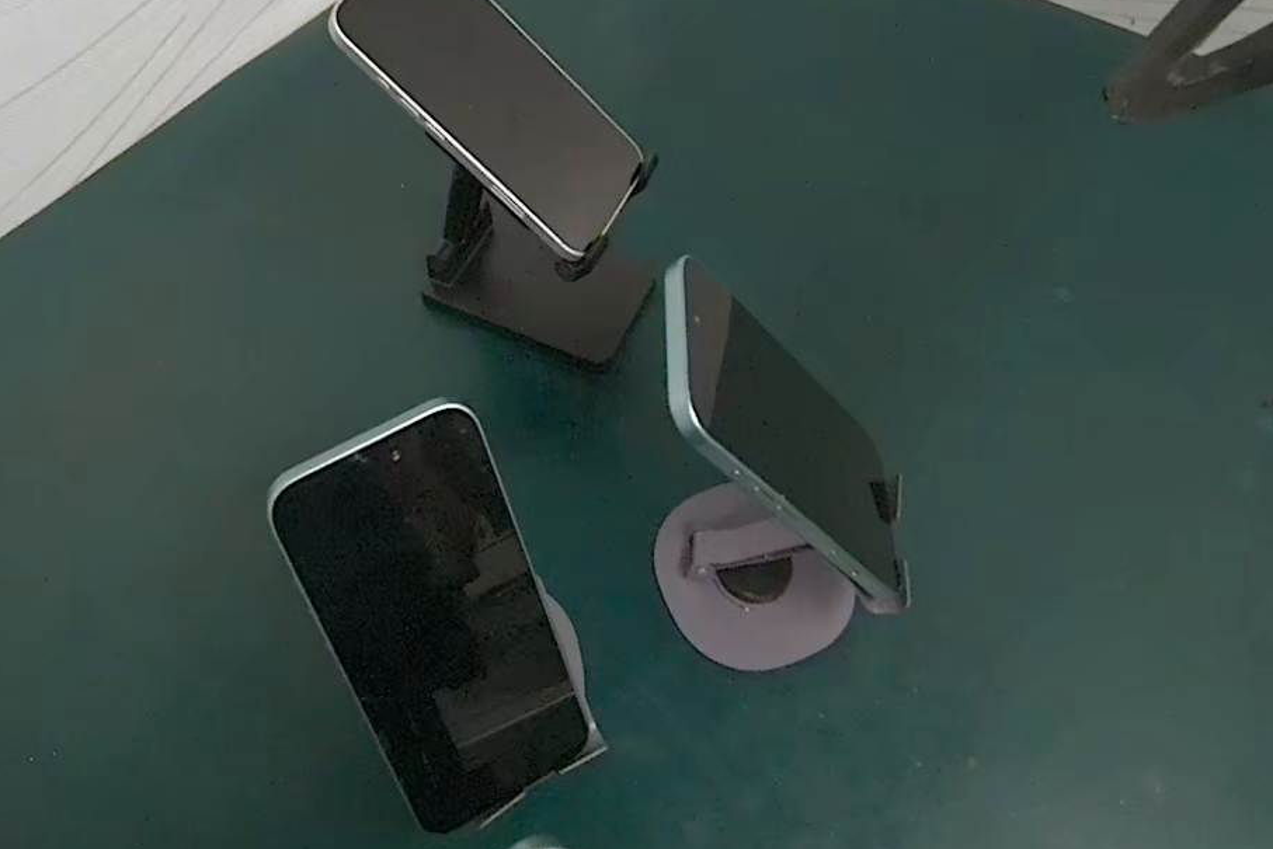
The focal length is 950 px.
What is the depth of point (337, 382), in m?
0.496
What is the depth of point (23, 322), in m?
0.539
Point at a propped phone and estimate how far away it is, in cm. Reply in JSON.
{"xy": [390, 517], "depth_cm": 29.8}
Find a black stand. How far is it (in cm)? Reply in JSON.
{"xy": [494, 278], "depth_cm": 51.5}
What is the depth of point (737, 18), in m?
0.626
